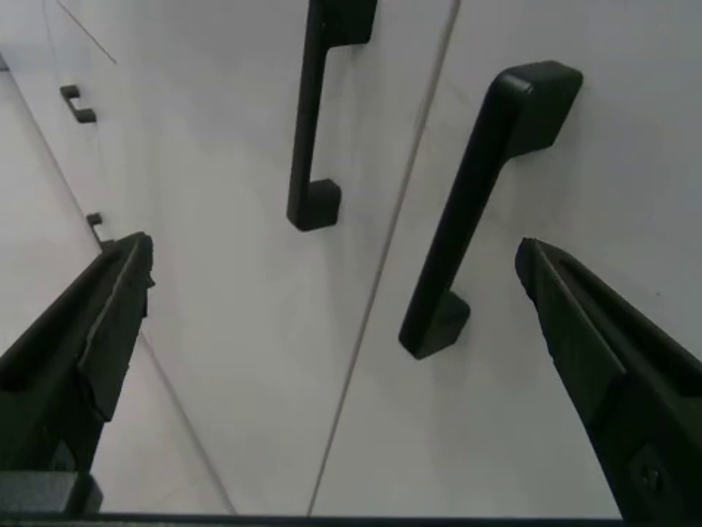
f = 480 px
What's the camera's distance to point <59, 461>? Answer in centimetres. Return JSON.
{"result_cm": 7.4}

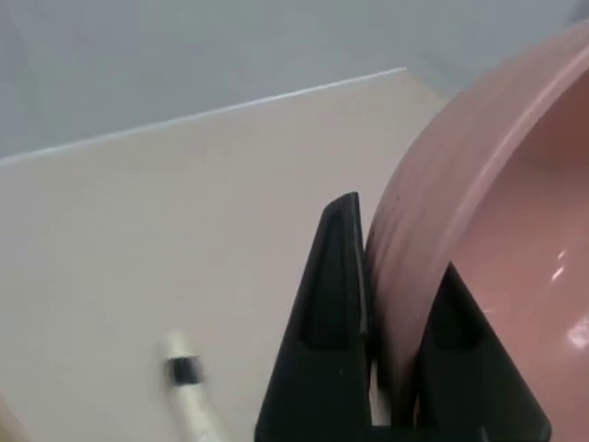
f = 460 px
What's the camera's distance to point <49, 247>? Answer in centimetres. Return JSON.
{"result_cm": 48.8}

